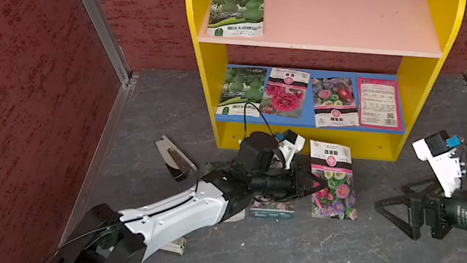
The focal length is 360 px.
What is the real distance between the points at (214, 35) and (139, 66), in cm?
62.9
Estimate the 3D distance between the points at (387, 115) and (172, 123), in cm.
63.0
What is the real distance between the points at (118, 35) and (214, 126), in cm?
47.6
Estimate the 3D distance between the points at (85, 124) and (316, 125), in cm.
65.9
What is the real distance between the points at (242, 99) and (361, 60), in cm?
47.9
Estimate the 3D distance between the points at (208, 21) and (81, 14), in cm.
50.4
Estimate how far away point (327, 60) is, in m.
1.228
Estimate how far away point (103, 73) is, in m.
1.140
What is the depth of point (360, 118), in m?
0.930
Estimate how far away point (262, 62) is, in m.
1.233
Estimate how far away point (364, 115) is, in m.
0.943
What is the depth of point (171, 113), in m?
1.133
